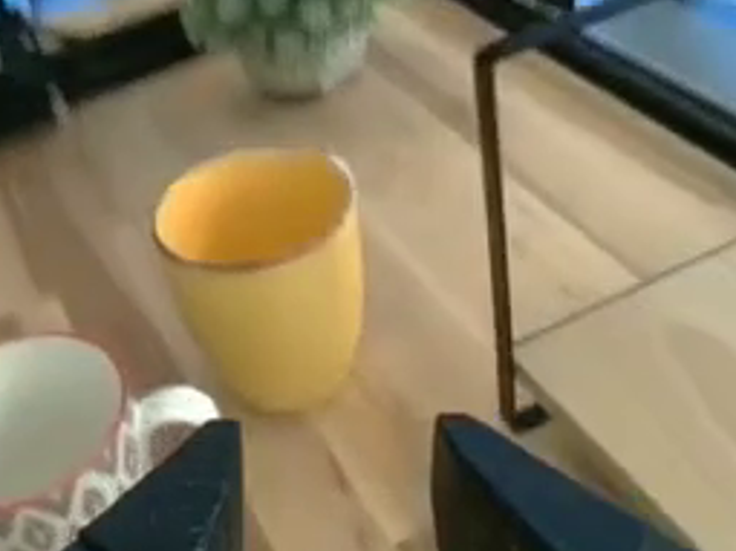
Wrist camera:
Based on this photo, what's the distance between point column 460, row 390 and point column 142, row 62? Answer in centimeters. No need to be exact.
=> 43
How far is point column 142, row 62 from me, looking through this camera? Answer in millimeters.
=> 735
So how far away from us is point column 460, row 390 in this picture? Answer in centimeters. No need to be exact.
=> 44
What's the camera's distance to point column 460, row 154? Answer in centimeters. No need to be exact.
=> 59
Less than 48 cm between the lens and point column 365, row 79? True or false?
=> false
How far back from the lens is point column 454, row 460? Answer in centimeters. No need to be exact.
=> 9
